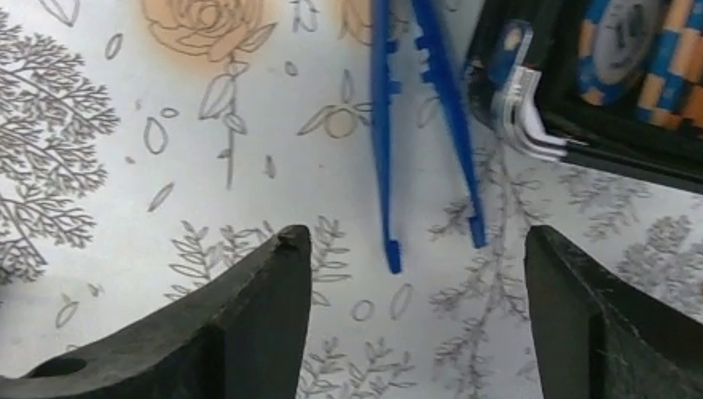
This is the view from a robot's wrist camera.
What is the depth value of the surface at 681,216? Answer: It's about 217 mm away.
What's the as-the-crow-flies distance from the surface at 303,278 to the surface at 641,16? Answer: Roughly 101 mm.
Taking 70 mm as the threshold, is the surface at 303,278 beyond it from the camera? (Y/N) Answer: Y.
